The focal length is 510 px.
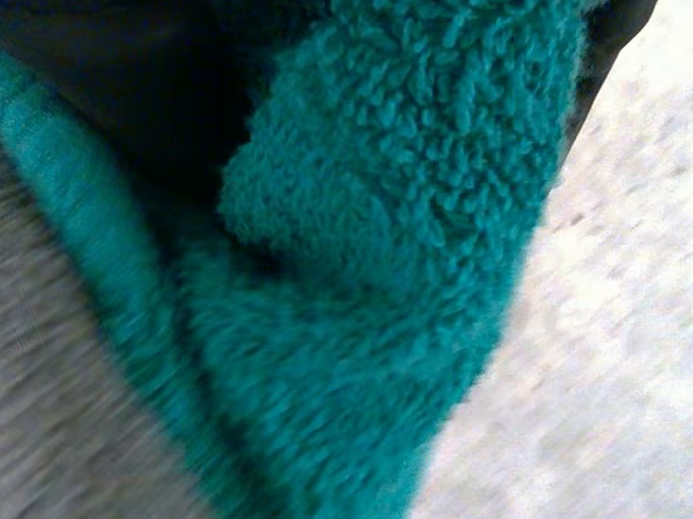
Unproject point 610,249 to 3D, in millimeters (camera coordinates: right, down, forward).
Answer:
(257, -10, 496)

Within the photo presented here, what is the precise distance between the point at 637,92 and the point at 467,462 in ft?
1.32

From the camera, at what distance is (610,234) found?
1.631ft

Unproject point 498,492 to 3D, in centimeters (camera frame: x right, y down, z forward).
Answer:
(14.1, 21.6, 48.1)

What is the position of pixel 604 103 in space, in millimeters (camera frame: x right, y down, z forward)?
(261, -158, 510)

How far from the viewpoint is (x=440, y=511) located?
48.2 cm

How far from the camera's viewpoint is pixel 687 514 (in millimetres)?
469

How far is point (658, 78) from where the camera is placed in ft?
1.67

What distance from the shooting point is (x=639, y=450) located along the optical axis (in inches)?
18.76

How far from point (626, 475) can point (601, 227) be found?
231 mm

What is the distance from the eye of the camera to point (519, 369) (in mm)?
490

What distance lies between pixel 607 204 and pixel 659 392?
183 mm

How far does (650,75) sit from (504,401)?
36.0cm

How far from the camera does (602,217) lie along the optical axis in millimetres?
499

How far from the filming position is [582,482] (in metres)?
0.48

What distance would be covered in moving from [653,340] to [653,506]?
14.9cm

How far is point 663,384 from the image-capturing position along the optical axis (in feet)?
1.58

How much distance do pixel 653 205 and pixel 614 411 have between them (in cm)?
20.2
